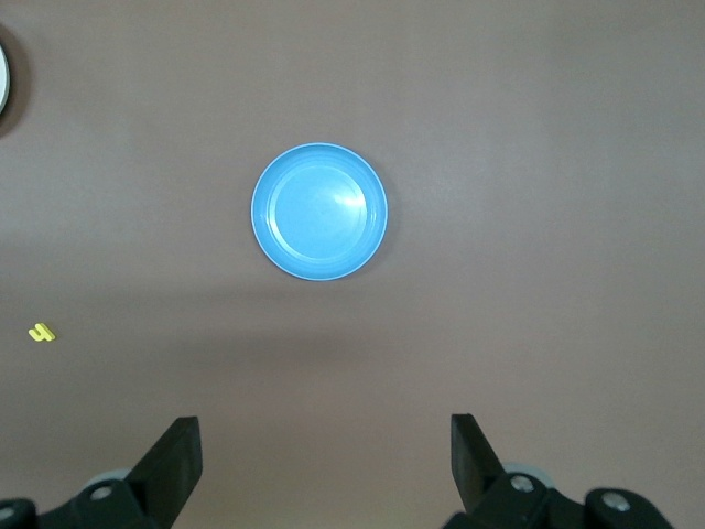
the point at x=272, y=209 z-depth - 635 mm
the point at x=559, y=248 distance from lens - 631 mm
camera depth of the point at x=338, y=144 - 630 mm
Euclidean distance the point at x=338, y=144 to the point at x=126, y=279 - 389 mm
